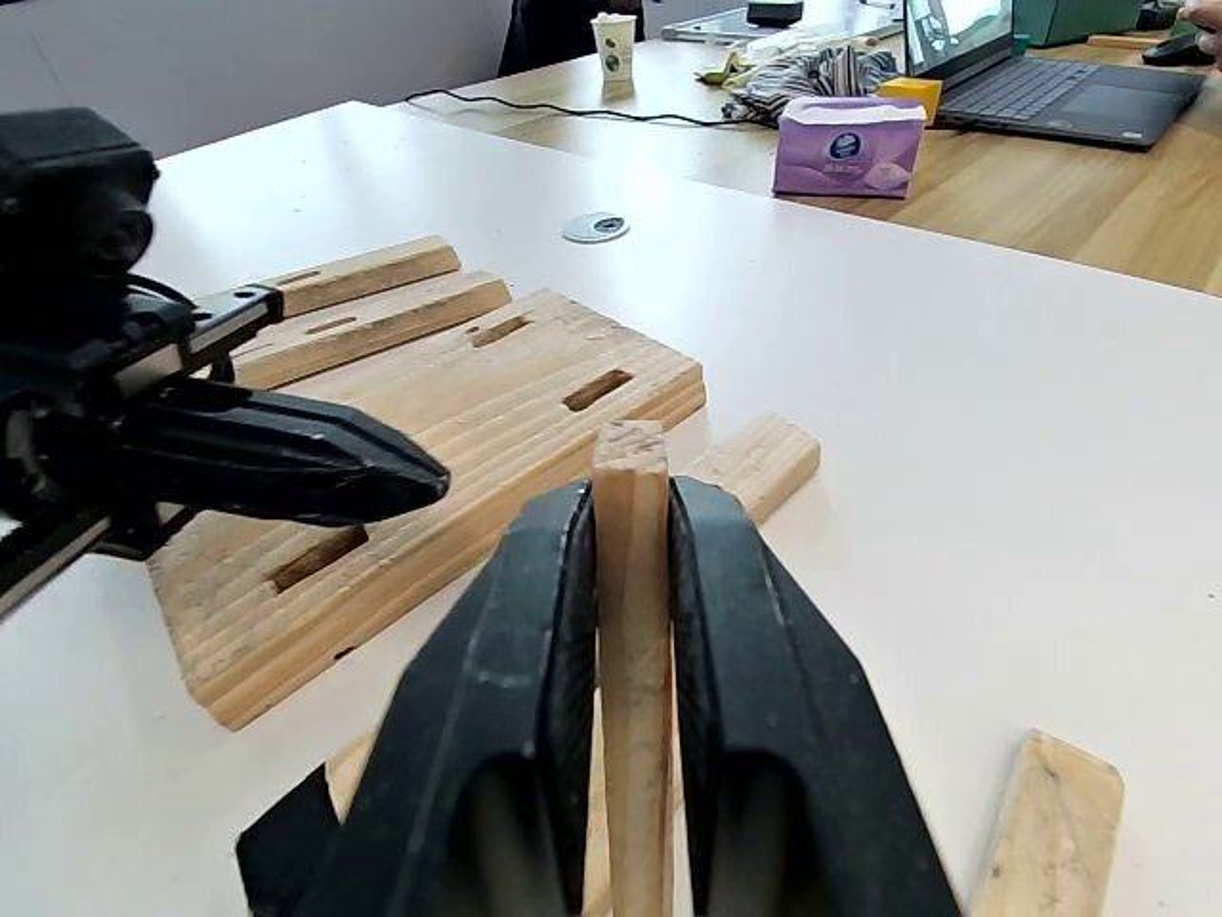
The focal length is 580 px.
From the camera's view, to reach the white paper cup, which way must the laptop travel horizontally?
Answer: Left.
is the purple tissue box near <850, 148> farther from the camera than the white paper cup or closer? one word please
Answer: Closer.
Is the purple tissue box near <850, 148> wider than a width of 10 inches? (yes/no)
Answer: No.
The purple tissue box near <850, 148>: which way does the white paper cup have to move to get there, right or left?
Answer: Right.
